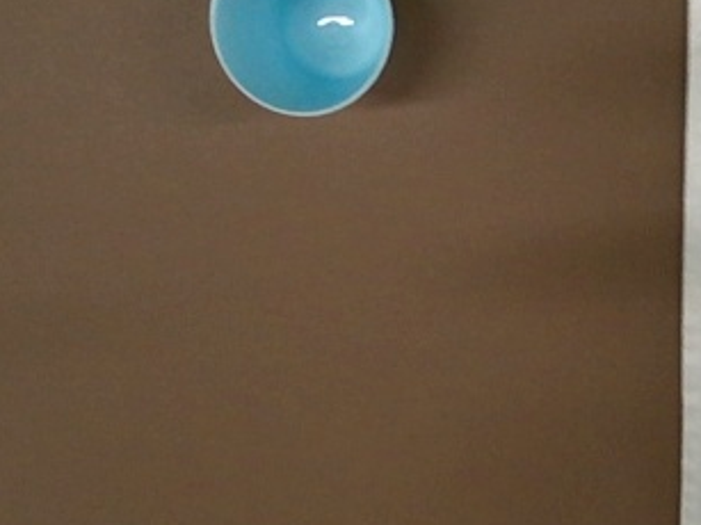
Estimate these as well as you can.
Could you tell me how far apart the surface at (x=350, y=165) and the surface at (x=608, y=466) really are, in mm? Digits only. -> 216
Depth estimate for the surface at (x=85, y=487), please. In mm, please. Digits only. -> 531
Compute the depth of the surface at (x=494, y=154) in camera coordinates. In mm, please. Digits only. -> 445
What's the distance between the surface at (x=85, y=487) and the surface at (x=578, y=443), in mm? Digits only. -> 284
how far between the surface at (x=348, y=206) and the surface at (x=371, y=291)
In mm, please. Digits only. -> 47
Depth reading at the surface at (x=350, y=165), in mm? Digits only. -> 459
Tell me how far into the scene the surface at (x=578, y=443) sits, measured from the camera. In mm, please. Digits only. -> 475
